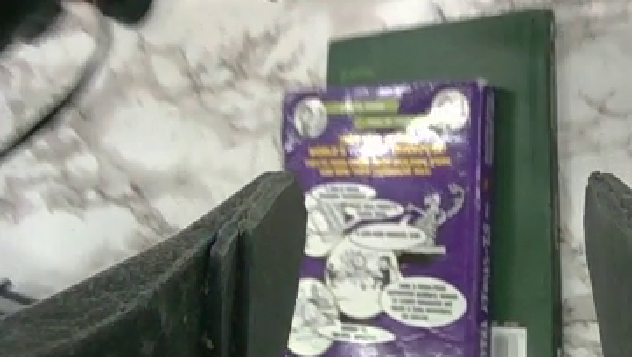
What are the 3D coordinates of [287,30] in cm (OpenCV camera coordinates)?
(-1.8, -10.3, 53.3)

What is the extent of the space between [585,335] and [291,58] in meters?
0.268

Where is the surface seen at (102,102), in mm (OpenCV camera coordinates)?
(-167, -63, 651)

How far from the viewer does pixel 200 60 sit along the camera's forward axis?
58.5 centimetres

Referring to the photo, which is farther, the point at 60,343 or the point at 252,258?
the point at 252,258

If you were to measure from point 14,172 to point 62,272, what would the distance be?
11.4 cm

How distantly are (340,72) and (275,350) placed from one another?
0.360 meters

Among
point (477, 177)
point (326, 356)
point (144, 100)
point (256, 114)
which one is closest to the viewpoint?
point (477, 177)

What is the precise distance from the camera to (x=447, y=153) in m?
0.402

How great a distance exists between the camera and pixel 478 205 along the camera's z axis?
0.390 meters

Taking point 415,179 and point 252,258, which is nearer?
point 252,258

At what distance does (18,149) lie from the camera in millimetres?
716

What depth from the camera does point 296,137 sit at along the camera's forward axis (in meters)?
0.464

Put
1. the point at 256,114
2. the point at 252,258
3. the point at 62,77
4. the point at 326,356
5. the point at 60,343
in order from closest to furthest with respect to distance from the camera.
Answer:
the point at 60,343
the point at 252,258
the point at 326,356
the point at 256,114
the point at 62,77

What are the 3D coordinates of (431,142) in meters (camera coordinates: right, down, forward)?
(0.063, -0.019, 0.408)

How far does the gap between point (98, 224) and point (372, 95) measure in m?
0.291

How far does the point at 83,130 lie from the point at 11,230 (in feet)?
0.372

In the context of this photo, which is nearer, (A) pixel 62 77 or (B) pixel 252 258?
(B) pixel 252 258

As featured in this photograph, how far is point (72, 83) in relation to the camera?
26.77 inches

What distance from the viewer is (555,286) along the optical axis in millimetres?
385

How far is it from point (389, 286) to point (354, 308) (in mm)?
25

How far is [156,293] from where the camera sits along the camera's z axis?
0.093 metres

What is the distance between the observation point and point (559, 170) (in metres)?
0.397
